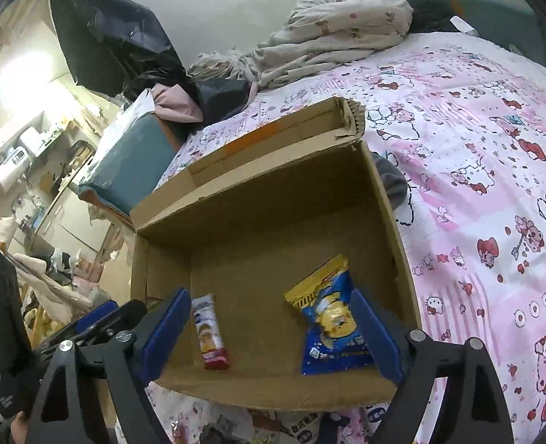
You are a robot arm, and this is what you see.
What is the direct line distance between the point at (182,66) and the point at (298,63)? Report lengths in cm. It comes to 59.2 centimeters.
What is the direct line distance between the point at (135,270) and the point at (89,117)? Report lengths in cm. It comes to 324.0 centimeters.
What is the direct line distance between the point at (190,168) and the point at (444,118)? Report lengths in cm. It comes to 47.2 centimeters.
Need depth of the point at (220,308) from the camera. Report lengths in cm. About 28.1 centimeters from the camera.
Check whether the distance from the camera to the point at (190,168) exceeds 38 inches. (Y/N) N
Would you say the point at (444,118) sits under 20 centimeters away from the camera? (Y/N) N
